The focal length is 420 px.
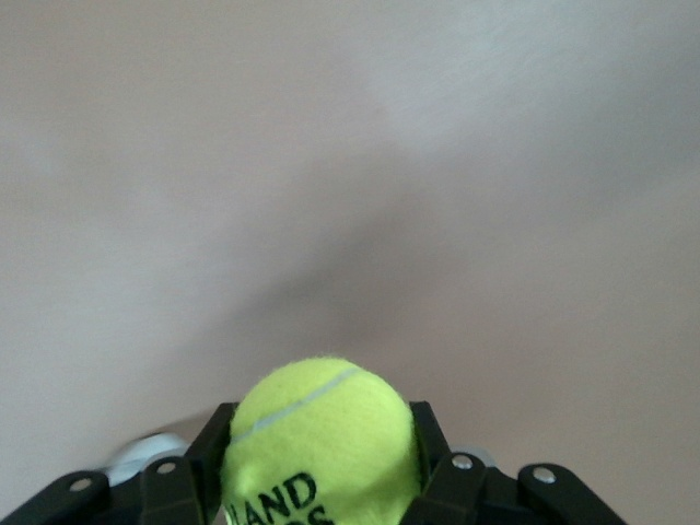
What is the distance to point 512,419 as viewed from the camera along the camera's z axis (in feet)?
1.29

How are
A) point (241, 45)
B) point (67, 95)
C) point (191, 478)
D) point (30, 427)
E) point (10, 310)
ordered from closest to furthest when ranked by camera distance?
point (191, 478) < point (241, 45) < point (67, 95) < point (10, 310) < point (30, 427)

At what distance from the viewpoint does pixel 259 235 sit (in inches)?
14.36

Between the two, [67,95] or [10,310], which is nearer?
[67,95]

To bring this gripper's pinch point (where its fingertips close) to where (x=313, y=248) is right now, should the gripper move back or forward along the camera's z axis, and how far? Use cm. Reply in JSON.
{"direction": "forward", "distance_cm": 19.9}

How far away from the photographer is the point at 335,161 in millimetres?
338

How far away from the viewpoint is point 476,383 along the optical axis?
1.263ft

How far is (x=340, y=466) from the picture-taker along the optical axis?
12.6 cm

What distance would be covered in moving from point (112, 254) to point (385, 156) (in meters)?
0.26

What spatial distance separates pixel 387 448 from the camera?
0.13 m

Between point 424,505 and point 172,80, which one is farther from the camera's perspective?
point 172,80

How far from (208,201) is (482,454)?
0.35m

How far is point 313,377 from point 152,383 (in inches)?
13.52

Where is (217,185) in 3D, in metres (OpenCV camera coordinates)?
(-0.114, -0.066, 0.355)

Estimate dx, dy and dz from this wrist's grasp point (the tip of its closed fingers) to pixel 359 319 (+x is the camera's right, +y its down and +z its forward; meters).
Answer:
(0.017, -0.010, 0.215)

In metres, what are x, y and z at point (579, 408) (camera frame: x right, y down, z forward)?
(0.205, 0.131, 0.381)

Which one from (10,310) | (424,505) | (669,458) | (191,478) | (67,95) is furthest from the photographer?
(10,310)

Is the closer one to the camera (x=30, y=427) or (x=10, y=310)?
(x=10, y=310)

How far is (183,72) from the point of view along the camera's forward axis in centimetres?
33.0

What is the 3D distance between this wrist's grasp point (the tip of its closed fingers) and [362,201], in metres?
0.21

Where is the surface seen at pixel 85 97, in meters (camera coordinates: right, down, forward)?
(-0.220, -0.137, 0.345)

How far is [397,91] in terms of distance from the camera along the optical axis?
1.038 ft

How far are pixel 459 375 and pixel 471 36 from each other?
27.7 centimetres

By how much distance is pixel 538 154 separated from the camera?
0.32 meters

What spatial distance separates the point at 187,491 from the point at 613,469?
43.5 centimetres

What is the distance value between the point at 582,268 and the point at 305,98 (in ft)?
0.85

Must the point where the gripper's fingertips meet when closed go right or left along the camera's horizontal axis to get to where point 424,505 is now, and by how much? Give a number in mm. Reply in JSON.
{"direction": "right", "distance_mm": 26}
